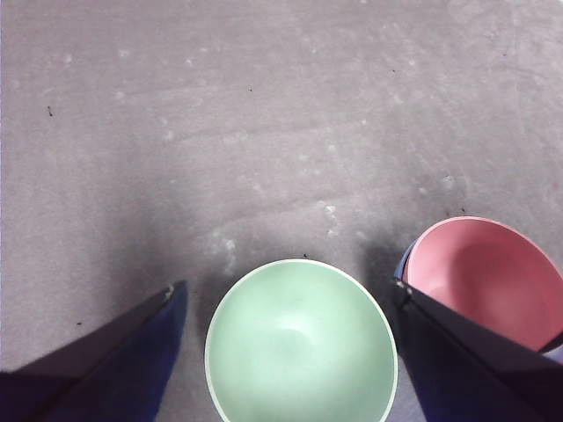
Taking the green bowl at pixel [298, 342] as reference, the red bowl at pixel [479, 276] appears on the right side in the photo.
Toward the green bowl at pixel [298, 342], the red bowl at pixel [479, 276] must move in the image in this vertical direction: down.
